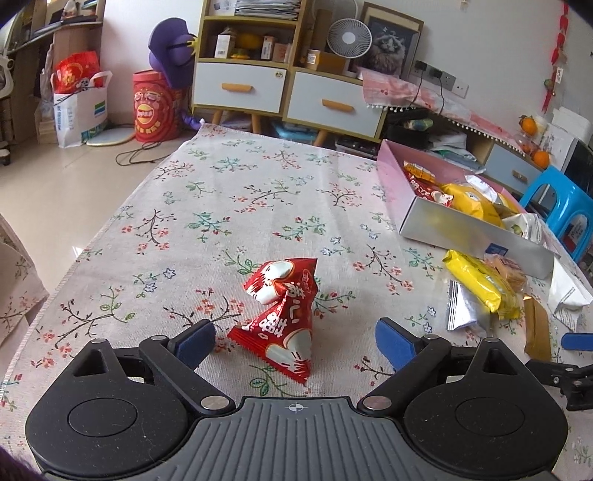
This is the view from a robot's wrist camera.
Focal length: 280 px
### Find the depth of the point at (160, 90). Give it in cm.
95.0 centimeters

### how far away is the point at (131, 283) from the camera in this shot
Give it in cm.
16.5 centimeters

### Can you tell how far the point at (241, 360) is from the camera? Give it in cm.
14.5 centimeters

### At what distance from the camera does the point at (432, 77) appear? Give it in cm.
100.7 centimeters

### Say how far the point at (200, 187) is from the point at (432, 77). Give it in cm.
130.7 centimeters

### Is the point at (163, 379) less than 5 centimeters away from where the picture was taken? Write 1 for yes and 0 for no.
0

